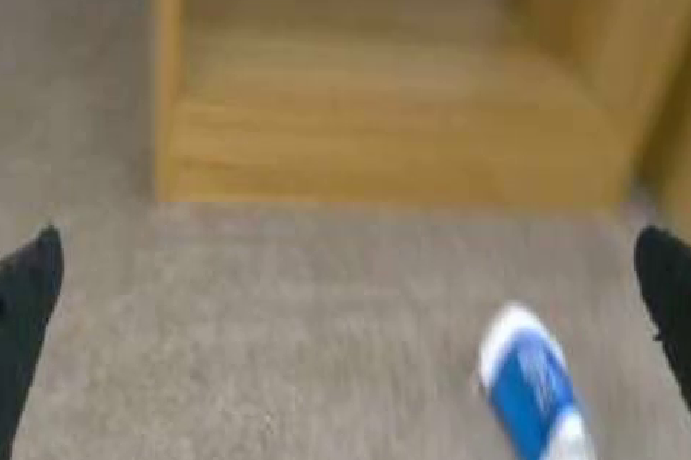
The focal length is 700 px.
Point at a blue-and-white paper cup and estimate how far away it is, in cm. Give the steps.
Location: (539, 421)
Edges: (499, 421), (575, 393)
Apparent size = sqrt((575 - 499)^2 + (421 - 393)^2) = 81 px
True size ≈ 6.9 cm
Depth = focal length * true size / apparent size = 700 * 6.9 / 81 = 59.6 cm
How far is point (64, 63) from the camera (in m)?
0.912
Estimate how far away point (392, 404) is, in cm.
62.4
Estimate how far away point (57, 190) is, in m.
0.744
